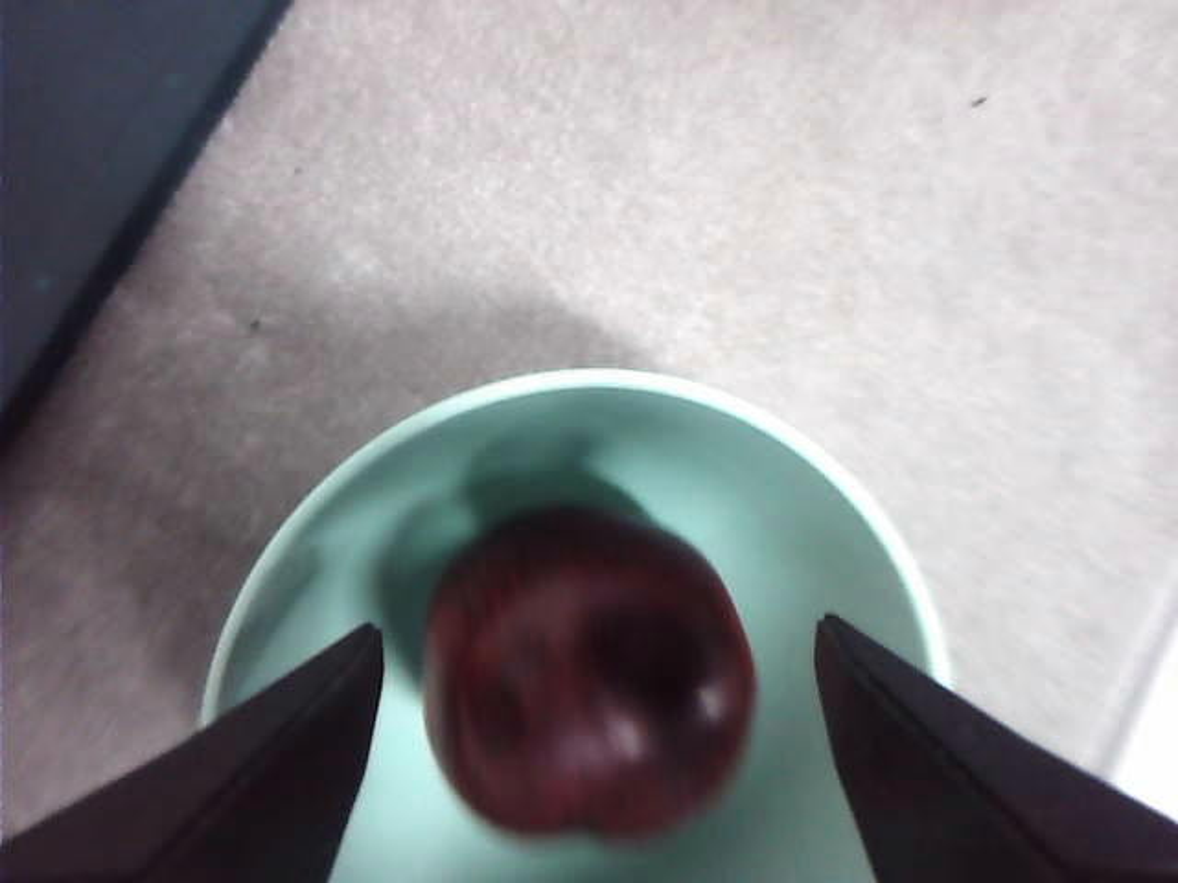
In the robot's view, is the red apple narrower than 8 cm? Reply YES or NO.
YES.
How far should the red apple seen at (591,681) move left/right, up/down and forward/back, in the camera's frame, to reach where the bowl seen at (672,451) is? Answer in cm.
right by 1.5, then up by 3.5, then forward by 3.3
